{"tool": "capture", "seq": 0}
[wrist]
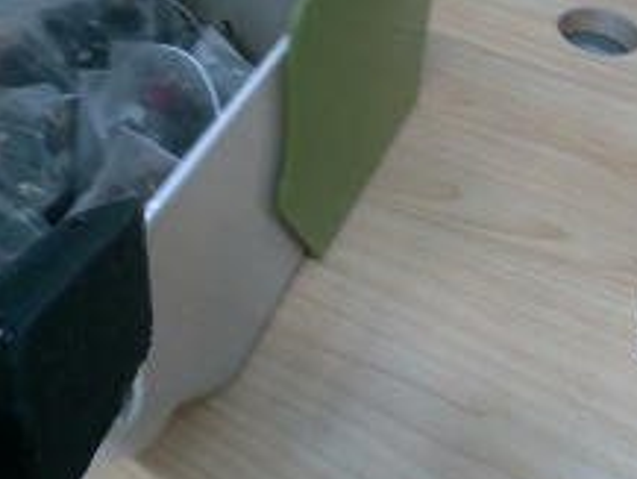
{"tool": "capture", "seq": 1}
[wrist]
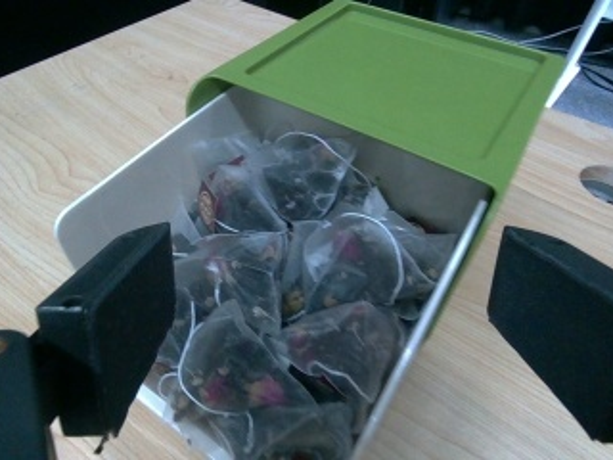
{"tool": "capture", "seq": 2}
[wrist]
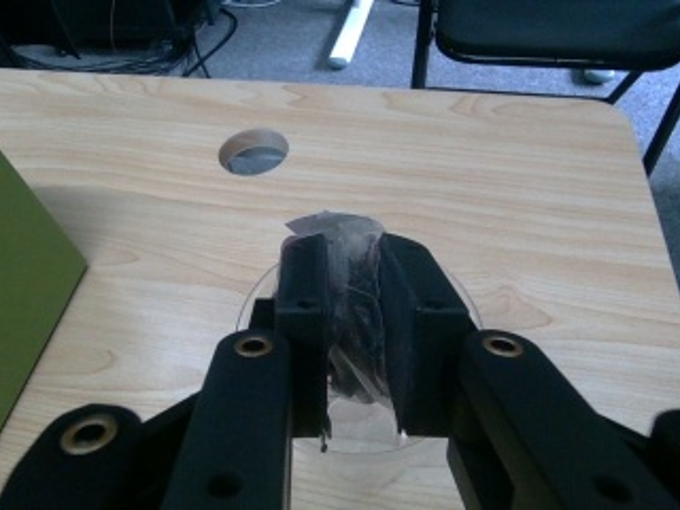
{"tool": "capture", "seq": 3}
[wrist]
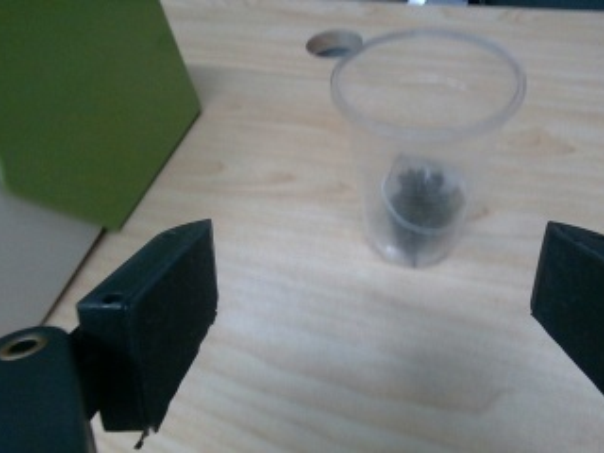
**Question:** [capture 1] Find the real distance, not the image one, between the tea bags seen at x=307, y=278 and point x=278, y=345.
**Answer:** My estimate is 2.8 cm.

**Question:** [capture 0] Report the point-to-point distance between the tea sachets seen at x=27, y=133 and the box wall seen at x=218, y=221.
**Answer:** ~6.2 cm

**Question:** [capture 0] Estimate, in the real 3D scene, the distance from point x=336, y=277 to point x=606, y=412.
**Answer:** Roughly 11.2 cm.

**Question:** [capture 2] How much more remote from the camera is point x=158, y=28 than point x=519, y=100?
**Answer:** That's about 105.8 cm.

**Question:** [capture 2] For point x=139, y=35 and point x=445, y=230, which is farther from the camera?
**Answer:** Point x=139, y=35 sits farther back.

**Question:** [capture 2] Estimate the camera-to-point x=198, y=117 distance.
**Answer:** 34.9 cm.

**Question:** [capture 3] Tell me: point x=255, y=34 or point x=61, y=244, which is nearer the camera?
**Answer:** Point x=61, y=244 sits closer.

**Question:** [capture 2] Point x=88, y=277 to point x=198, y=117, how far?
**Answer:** It comes to 15.3 cm.

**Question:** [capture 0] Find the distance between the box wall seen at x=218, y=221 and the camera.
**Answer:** 17.3 cm or so.

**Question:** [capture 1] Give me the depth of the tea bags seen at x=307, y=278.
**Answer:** It's about 16.4 cm away.

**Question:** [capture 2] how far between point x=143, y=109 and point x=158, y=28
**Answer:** They're about 126.2 cm apart.

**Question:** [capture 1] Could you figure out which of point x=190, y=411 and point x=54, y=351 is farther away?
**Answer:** Point x=190, y=411 is further away.

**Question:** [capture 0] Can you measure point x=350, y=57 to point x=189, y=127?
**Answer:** That's roughly 6.3 cm.

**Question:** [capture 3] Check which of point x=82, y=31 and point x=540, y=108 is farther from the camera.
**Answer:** The farther one is point x=540, y=108.

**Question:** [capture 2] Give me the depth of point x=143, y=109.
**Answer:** Roughly 36.0 cm.

